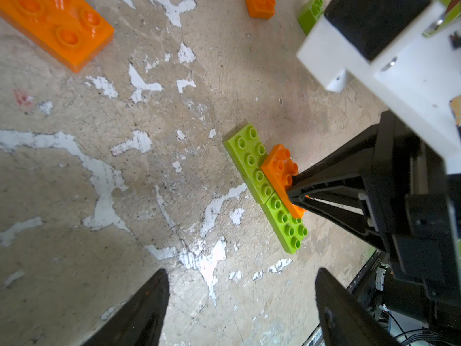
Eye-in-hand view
After a 180-degree roll of the camera about its lens axis, is the longer lime green brick near (245, 148) pictured to the right or left of the orange brick near (66, 28)? Answer in JSON.
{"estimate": "left"}
If this photo were mirrored by mistake, on which side of the orange brick near (66, 28) would the longer lime green brick near (245, 148) appear, left or right? Answer in JSON.
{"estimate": "left"}
Is the sign of range_to(the longer lime green brick near (245, 148)) minus range_to(the orange brick near (66, 28)) negative or positive? Answer in JSON.
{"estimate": "positive"}
